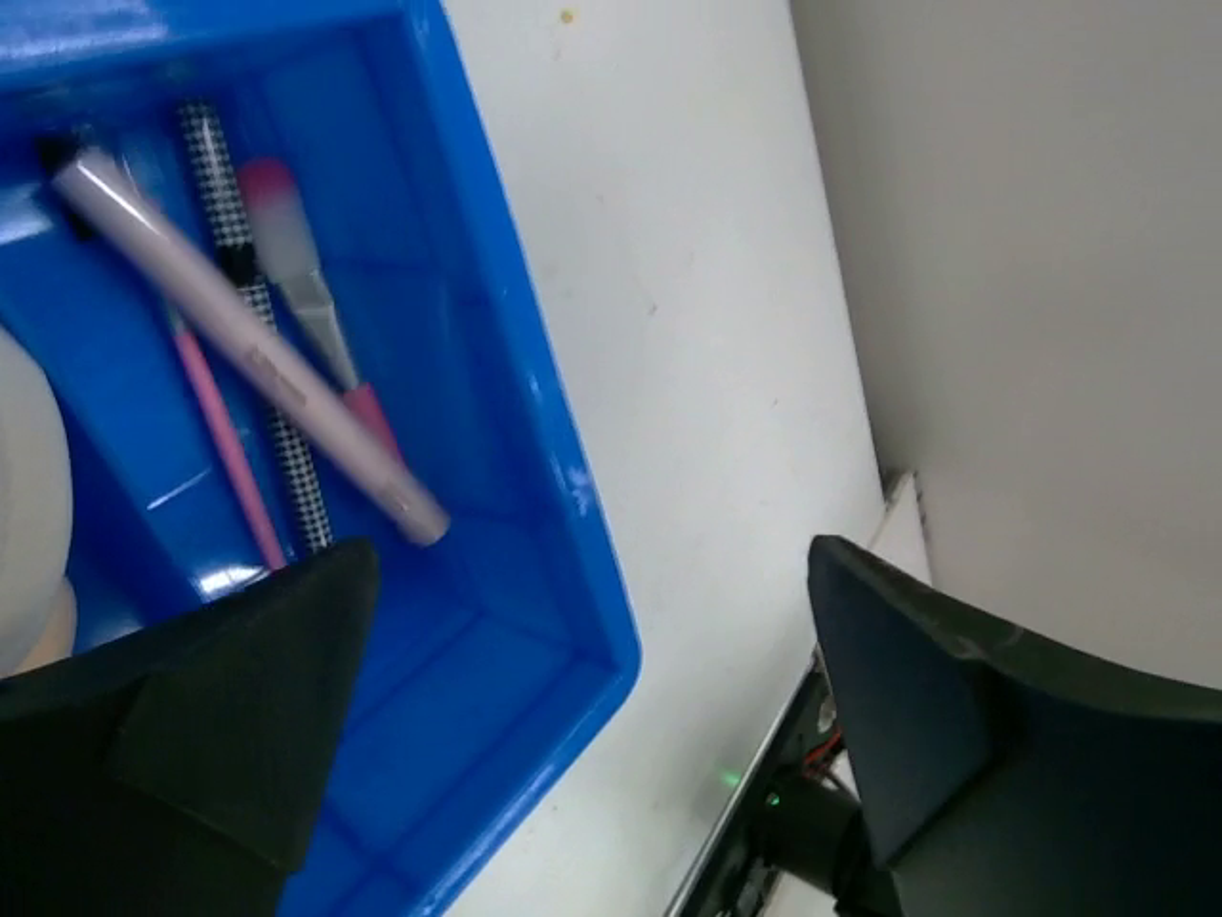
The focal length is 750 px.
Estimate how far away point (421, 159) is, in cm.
15.3
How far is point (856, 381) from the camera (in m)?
0.530
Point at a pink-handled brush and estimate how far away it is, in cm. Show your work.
Position in the image: (287, 249)
Edge pixels: (253, 163), (350, 409)
Size in pixels = sqrt((350 - 253)^2 + (409 - 163)^2) = 264 px
True size ≈ 6.8 cm
Distance from the camera = focal length * true size / size in pixels = 750 * 6.8 / 264 = 19.3 cm
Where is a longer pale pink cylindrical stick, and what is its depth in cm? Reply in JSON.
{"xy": [90, 182], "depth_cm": 16.2}
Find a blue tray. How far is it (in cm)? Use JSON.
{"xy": [503, 660], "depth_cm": 24.7}
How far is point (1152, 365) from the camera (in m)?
0.459
